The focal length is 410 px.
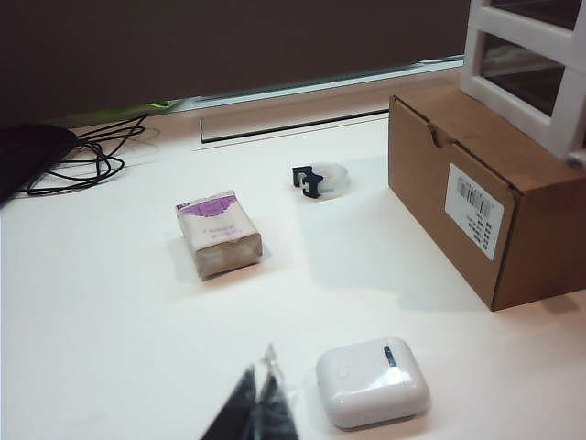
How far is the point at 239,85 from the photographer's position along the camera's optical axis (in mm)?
639

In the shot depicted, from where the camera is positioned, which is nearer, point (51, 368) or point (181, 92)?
point (51, 368)

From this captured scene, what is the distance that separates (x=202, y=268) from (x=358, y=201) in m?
0.16

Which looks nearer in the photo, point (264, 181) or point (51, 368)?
point (51, 368)

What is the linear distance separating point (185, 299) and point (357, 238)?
0.15 meters

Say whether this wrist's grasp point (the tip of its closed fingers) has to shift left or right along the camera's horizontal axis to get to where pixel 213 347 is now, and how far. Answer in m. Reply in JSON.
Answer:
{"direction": "left", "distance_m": 0.047}

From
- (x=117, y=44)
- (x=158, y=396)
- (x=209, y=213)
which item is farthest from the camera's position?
(x=117, y=44)

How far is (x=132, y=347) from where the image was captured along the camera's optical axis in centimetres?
27.8

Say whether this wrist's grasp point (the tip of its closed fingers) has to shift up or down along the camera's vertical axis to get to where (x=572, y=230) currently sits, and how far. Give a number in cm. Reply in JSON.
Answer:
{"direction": "up", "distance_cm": 3.2}

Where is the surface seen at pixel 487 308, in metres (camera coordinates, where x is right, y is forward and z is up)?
(0.123, 0.275, -0.057)

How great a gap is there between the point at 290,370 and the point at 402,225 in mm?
165

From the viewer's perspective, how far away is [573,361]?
0.780 ft

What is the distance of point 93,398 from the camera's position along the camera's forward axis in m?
0.25

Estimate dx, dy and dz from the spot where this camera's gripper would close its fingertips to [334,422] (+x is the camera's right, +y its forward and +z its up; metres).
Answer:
(0.027, 0.119, -0.065)

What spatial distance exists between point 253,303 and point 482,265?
6.22 inches

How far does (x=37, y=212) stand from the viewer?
1.439 ft

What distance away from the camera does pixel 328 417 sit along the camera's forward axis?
217 millimetres

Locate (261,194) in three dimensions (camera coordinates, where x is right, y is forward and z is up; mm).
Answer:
(-40, 423, 27)

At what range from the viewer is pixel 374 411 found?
215mm

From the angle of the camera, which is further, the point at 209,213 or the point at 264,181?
the point at 264,181

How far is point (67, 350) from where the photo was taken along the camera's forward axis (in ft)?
0.92

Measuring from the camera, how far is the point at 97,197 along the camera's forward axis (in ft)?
1.48

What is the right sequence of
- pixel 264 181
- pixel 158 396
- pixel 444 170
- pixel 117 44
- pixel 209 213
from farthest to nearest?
1. pixel 117 44
2. pixel 264 181
3. pixel 209 213
4. pixel 444 170
5. pixel 158 396

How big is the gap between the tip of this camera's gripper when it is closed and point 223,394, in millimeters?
166

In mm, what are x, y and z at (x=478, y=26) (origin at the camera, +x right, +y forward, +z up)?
(132, 311, 145)

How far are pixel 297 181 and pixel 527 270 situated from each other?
0.23m

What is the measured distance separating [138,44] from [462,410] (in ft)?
1.95
